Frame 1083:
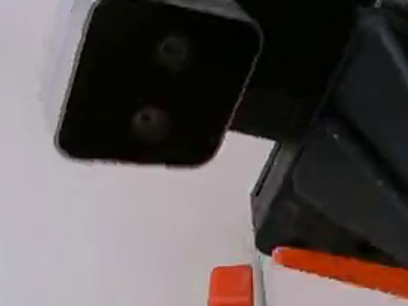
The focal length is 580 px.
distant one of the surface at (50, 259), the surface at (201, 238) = surface at (201, 238)
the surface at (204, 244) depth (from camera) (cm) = 94.6
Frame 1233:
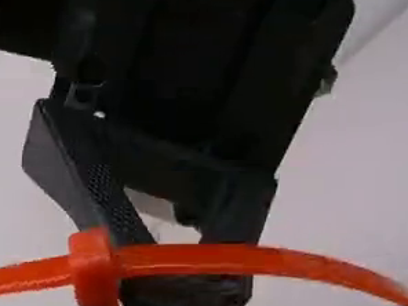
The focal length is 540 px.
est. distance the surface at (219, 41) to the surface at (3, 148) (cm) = 75.4
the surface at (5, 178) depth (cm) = 77.1
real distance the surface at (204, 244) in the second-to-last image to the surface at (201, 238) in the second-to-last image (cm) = 1.3
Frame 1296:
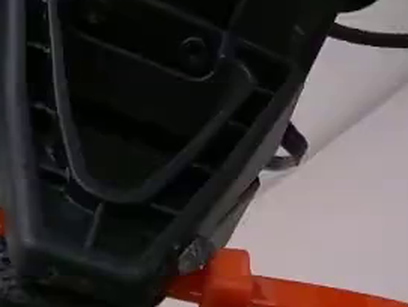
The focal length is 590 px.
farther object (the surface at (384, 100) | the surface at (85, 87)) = surface at (384, 100)
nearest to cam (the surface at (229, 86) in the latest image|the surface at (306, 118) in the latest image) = surface at (229, 86) in the latest image
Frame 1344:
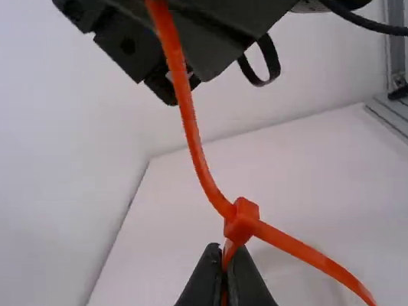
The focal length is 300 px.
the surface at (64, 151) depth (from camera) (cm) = 61.5
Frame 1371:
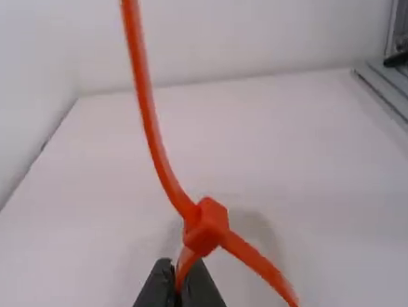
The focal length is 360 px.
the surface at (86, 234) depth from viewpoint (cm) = 49.3
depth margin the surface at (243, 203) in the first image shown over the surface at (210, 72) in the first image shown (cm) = 90.1
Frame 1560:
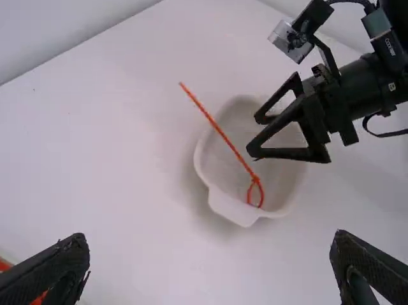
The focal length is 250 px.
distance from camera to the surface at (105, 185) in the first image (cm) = 86.9
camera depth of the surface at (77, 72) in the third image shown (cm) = 11.4
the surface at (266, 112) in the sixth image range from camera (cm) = 33.3
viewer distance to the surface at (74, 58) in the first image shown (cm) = 12.1
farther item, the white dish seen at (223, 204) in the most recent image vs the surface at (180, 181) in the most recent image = surface at (180, 181) in the most recent image
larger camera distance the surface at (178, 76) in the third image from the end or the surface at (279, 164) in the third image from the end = surface at (279, 164) in the third image from the end
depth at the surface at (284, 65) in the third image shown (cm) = 12.2
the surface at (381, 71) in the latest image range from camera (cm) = 21.9
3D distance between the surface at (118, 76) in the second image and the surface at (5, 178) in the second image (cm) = 69.1
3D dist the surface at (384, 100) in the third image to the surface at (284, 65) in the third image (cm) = 86.8
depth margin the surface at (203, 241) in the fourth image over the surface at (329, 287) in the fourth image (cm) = 17.2
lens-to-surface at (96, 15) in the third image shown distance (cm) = 11.6
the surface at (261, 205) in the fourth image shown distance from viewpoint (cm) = 60.7
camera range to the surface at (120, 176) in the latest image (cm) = 30.5
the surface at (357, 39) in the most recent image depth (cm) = 73.2
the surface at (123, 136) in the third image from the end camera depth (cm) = 86.9
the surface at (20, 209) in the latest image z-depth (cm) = 25.3
